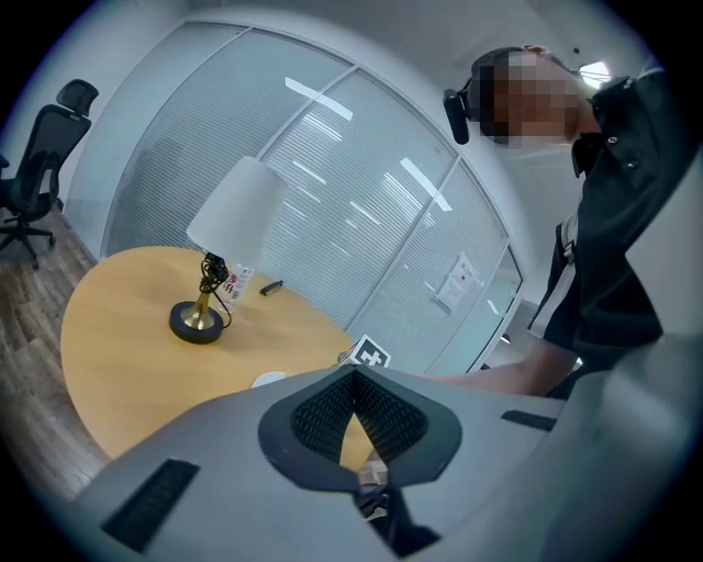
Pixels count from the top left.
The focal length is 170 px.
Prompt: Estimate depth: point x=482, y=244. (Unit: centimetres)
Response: Its depth is about 138 centimetres.

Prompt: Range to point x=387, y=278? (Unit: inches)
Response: Looks like 47 inches.

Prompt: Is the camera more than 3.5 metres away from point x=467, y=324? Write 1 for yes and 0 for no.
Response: 0

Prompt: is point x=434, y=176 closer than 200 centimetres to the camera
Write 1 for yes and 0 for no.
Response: 1

